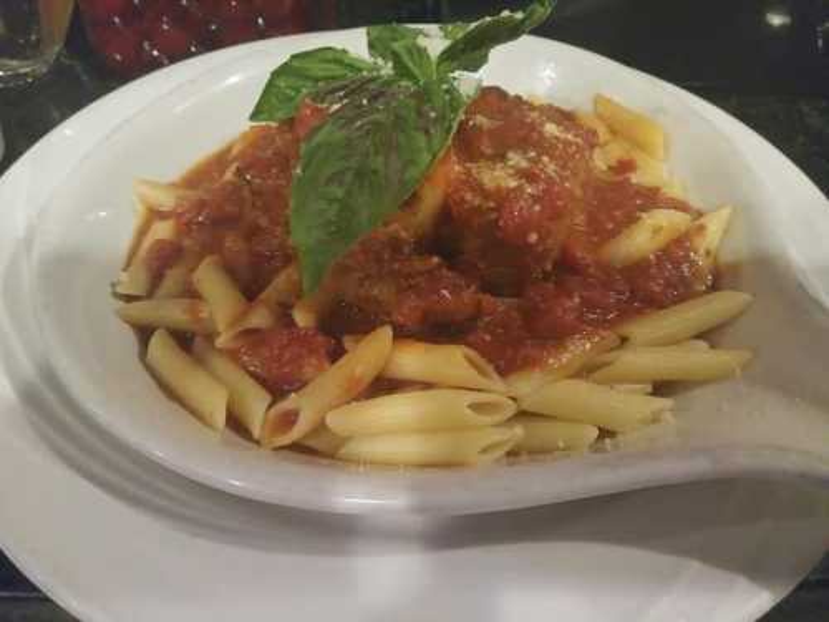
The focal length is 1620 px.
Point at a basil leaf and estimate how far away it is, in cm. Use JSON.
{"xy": [365, 165], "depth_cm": 42.6}
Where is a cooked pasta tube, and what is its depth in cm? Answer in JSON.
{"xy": [420, 412], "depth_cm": 44.4}
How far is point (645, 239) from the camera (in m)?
0.495
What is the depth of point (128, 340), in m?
0.472
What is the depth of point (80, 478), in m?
0.438
